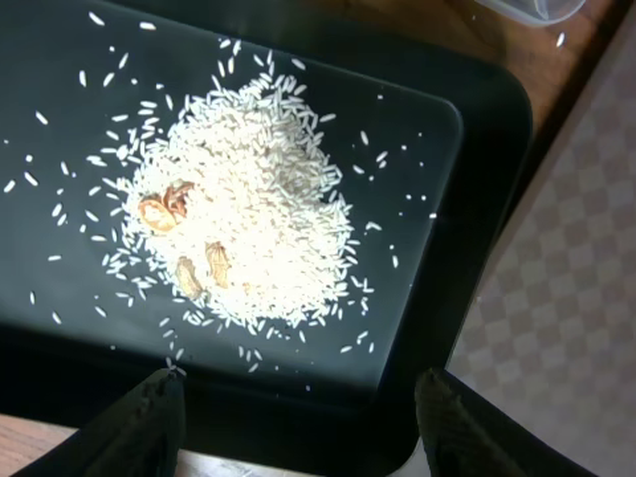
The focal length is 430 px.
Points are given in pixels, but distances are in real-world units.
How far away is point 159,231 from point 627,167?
22.6cm

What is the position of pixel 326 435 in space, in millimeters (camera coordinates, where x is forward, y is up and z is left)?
(217, -99, -4)

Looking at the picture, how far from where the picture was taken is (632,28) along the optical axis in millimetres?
199

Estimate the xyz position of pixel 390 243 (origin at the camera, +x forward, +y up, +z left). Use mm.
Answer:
(211, -2, -35)

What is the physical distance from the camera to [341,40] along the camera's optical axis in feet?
0.551

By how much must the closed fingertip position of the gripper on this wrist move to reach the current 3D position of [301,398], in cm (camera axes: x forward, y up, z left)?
(13.2, -5.0, 0.3)

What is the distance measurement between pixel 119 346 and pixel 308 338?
0.095m

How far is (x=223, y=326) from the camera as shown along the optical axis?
0.700ft

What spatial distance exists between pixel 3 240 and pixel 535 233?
25.7 cm

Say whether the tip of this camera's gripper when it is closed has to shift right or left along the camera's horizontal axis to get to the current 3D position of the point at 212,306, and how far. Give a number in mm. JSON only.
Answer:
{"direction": "left", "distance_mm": 46}

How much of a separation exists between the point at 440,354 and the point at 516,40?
0.475ft

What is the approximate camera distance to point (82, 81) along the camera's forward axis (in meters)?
0.182

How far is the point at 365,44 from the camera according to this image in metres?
0.167

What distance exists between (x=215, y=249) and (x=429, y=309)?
0.342 feet

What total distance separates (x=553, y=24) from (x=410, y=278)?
13.2 centimetres

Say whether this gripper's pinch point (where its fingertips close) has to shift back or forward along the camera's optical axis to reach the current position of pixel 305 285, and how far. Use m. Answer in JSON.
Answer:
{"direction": "forward", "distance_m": 0.114}

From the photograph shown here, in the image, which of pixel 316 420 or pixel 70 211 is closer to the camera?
pixel 70 211

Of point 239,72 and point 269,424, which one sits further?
point 269,424

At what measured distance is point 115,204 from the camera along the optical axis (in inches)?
7.65

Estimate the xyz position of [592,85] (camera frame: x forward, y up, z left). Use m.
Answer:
(0.203, 0.071, -0.127)

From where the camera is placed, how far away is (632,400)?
24.4 cm

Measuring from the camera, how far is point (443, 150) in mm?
203

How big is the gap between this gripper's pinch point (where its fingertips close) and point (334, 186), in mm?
121

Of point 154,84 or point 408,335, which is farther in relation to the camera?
point 408,335

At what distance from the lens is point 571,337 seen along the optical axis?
0.761 ft
